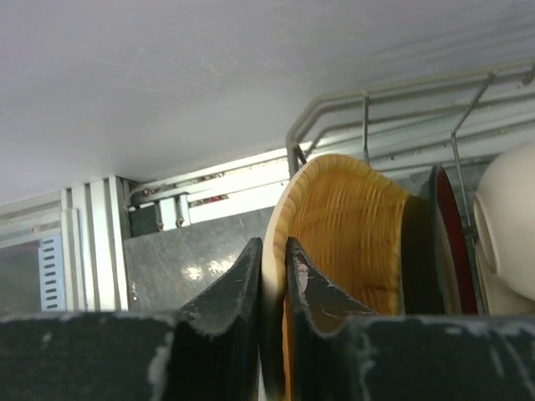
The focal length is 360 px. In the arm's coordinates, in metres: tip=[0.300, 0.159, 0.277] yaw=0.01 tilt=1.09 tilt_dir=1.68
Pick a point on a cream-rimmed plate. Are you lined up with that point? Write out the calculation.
Cream-rimmed plate: pixel (343, 234)
Spot straight below the gripper: (321, 262)
Gap right in the picture ~ 0.028 m
Gap up in the picture ~ 0.012 m
Picture right, in the arm's axes = (cos(yaw), sin(yaw)) = (cos(0.01), sin(0.01)) = (1.000, 0.010)
Picture up, in the arm's axes = (-sin(yaw), cos(yaw)) = (-0.010, 1.000)
Move = gap right * picture right + gap up * picture up = 0.028 * (1.000, 0.010) + 0.012 * (-0.010, 1.000) = (0.028, 0.012) m
Goal = tip + move = (0.300, 0.159) + (0.028, 0.012) = (0.328, 0.171) m
Length of the move = sqrt(0.028**2 + 0.012**2) = 0.030 m
Lined up (within 0.02 m)? 0.030 >= 0.02, so no
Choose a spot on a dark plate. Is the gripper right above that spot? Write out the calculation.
Dark plate: pixel (418, 259)
Spot straight below the gripper: (321, 262)
Gap right in the picture ~ 0.068 m
Gap up in the picture ~ -0.004 m
Picture right, in the arm's axes = (cos(yaw), sin(yaw)) = (cos(0.01), sin(0.01)) = (1.000, 0.010)
Picture up, in the arm's axes = (-sin(yaw), cos(yaw)) = (-0.010, 1.000)
Move = gap right * picture right + gap up * picture up = 0.068 * (1.000, 0.010) + (-0.004) * (-0.010, 1.000) = (0.068, -0.003) m
Goal = tip + move = (0.300, 0.159) + (0.068, -0.003) = (0.368, 0.156) m
Length of the move = sqrt(0.068**2 + (-0.003)**2) = 0.068 m
Lined up (within 0.02 m)? 0.068 >= 0.02, so no
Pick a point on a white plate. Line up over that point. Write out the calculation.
White plate: pixel (528, 226)
Spot straight below the gripper: (321, 262)
Gap right in the picture ~ 0.122 m
Gap up in the picture ~ 0.012 m
Picture right, in the arm's axes = (cos(yaw), sin(yaw)) = (cos(0.01), sin(0.01)) = (1.000, 0.010)
Picture up, in the arm's axes = (-sin(yaw), cos(yaw)) = (-0.010, 1.000)
Move = gap right * picture right + gap up * picture up = 0.122 * (1.000, 0.010) + 0.012 * (-0.010, 1.000) = (0.122, 0.013) m
Goal = tip + move = (0.300, 0.159) + (0.122, 0.013) = (0.422, 0.172) m
Length of the move = sqrt(0.122**2 + 0.013**2) = 0.123 m
Lined up before moving (within 0.02 m)? 0.123 >= 0.02, so no
